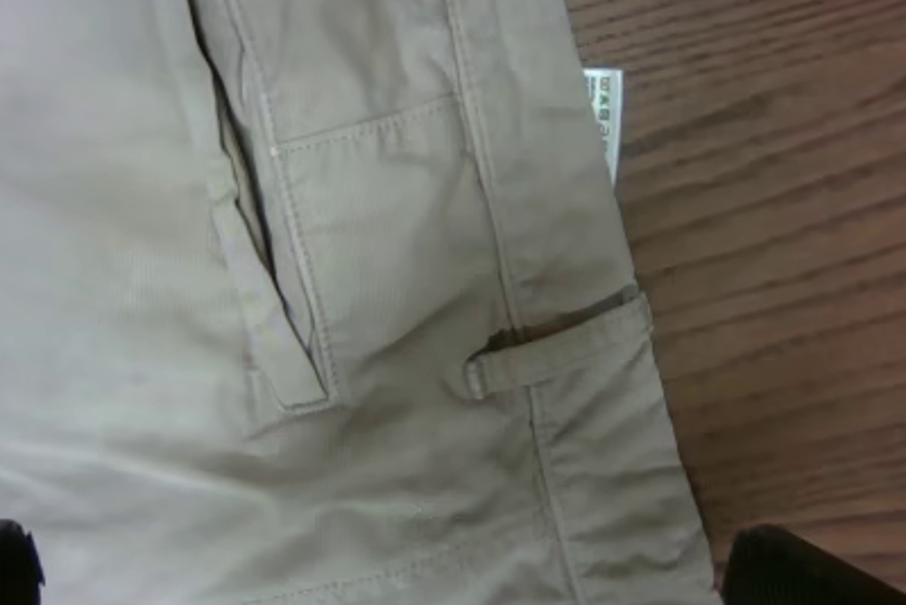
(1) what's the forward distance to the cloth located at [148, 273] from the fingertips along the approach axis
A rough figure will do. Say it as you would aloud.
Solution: Fourteen centimetres
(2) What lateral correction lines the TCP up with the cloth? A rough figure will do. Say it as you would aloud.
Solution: Left by eight centimetres
